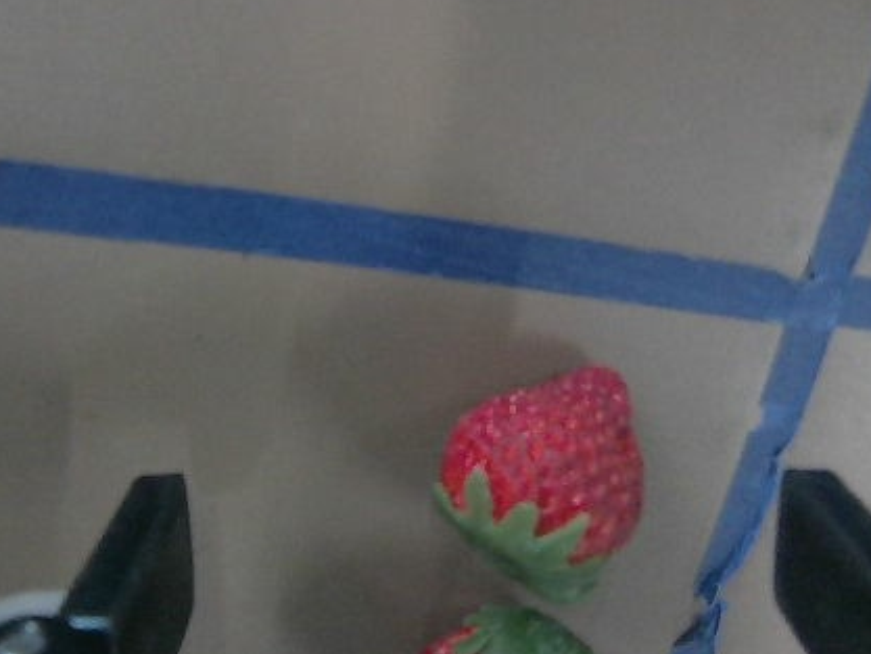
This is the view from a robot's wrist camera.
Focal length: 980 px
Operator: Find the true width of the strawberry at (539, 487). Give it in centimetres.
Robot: To grasp the strawberry at (539, 487), the gripper must open about 3 cm.
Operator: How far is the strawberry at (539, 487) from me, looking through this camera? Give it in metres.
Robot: The distance from the camera to the strawberry at (539, 487) is 0.14 m.
